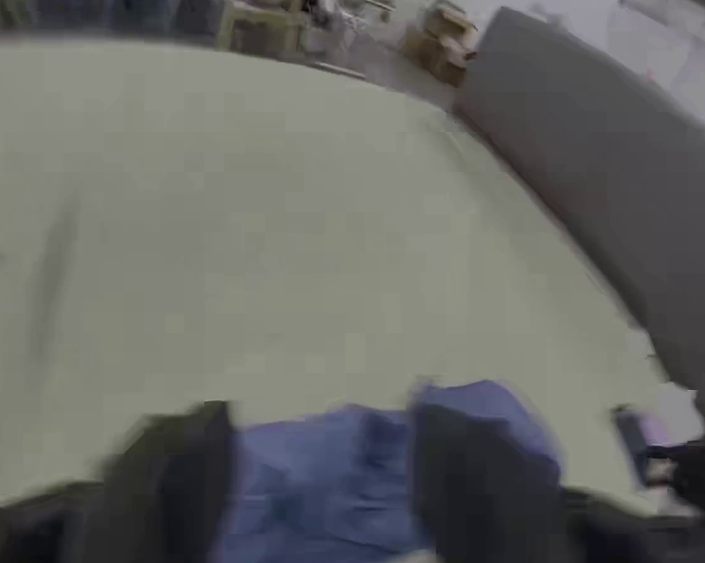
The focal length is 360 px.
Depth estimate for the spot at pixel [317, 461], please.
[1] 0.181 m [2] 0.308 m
2
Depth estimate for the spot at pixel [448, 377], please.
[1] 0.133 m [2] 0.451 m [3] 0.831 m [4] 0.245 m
2
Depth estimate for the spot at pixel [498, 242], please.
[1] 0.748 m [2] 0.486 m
1
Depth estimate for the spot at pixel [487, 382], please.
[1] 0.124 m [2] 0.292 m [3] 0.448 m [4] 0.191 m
3
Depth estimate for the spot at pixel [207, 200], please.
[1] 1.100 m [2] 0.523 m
2
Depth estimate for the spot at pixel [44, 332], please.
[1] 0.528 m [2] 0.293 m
2
